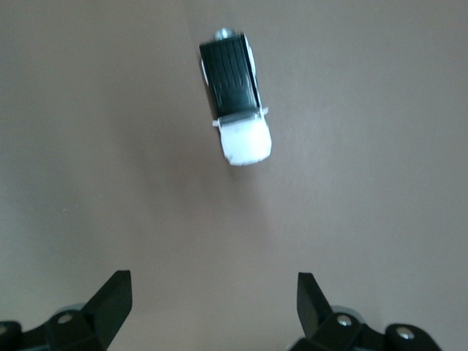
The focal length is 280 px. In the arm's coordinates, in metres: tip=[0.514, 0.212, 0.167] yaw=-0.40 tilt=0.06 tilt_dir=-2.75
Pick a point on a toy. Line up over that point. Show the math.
Toy: pixel (234, 94)
Where the gripper would land: (231, 203)
Error right in the image ≈ 0.007 m
Error up in the image ≈ 0.119 m
Image right, in the arm's axes = (cos(yaw), sin(yaw)) = (cos(-0.40), sin(-0.40)) = (0.921, -0.389)
Image up, in the arm's axes = (-sin(yaw), cos(yaw)) = (0.389, 0.921)
Move = error right * image right + error up * image up = 0.007 * (0.921, -0.389) + 0.119 * (0.389, 0.921) = (0.053, 0.107) m
Goal = tip + move = (0.514, 0.212) + (0.053, 0.107) = (0.567, 0.319) m
Distance to move = sqrt(0.053^2 + 0.107^2) = 0.119 m
Lined up before moving (within 0.02 m)? 0.119 >= 0.02, so no
